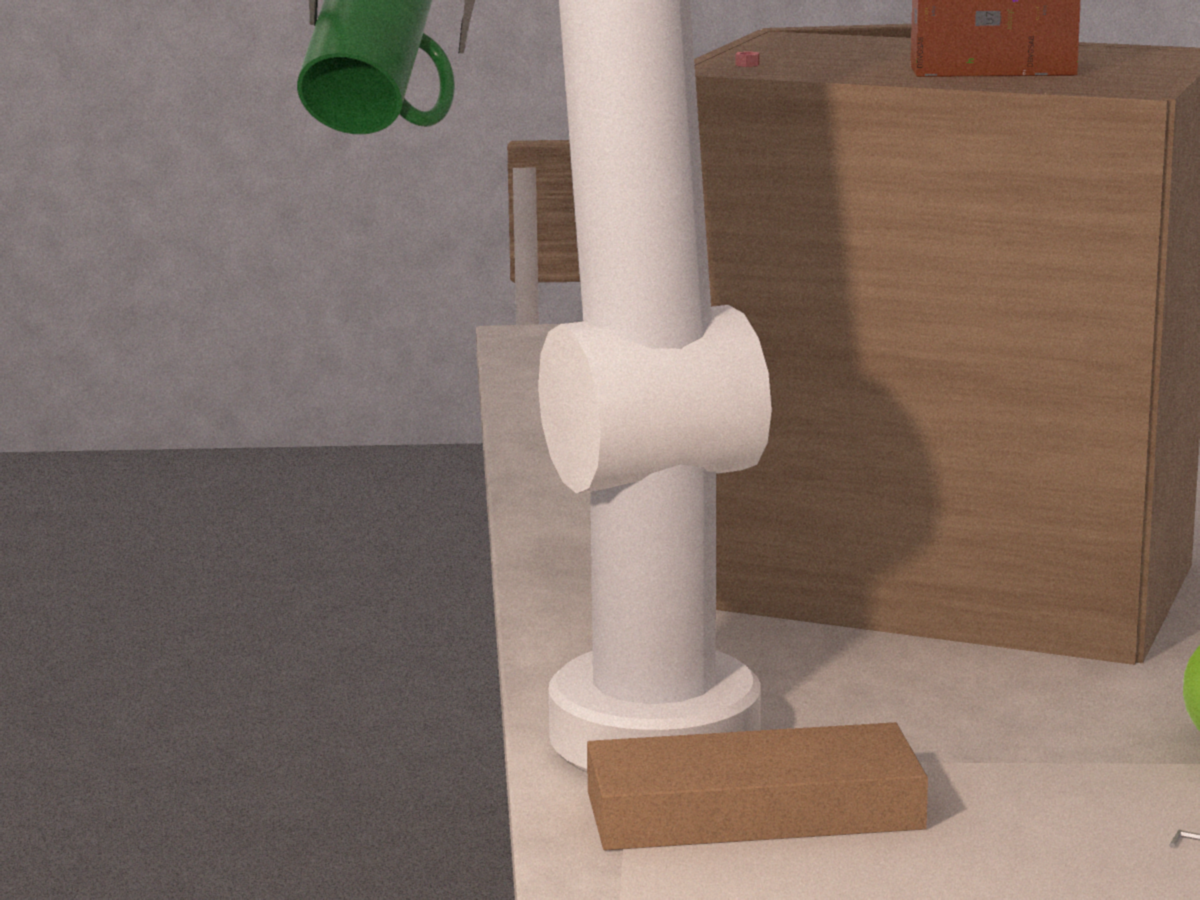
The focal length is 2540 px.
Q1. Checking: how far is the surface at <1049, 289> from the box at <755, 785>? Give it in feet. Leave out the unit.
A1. 1.1

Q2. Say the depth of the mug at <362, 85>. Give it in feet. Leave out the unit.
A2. 5.4

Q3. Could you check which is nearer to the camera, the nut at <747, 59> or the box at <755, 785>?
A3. box

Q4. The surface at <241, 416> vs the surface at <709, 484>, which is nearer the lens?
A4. surface at <709, 484>

